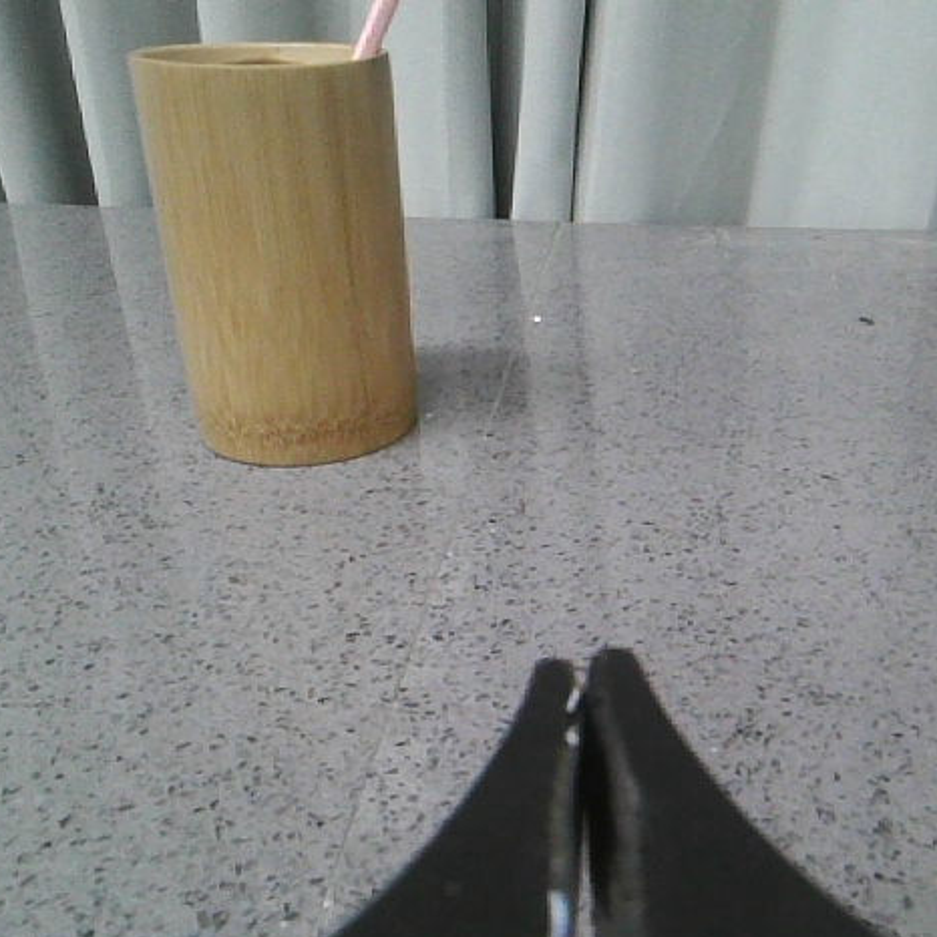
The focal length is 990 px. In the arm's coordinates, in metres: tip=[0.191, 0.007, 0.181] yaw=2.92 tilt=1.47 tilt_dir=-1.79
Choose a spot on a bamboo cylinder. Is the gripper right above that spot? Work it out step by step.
Bamboo cylinder: at (282, 250)
Going straight down, the gripper lands: below the image
Gap right in the image ≈ -0.096 m
Gap up in the image ≈ 0.210 m
Image right, in the arm's axes = (cos(yaw), sin(yaw)) = (cos(2.92), sin(2.92)) = (-0.976, 0.220)
Image up, in the arm's axes = (-sin(yaw), cos(yaw)) = (-0.220, -0.976)
Move = gap right × image right + gap up × image up = -0.096 × (-0.976, 0.220) + 0.210 × (-0.220, -0.976) = (0.047, -0.226) m
Target = tip + move = (0.191, 0.007) + (0.047, -0.226) = (0.238, -0.219) m
Distance to move = √(0.047² + (-0.226)²) = 0.231 m
Lined up (within 0.02 m)? 0.231 ≥ 0.02, so no
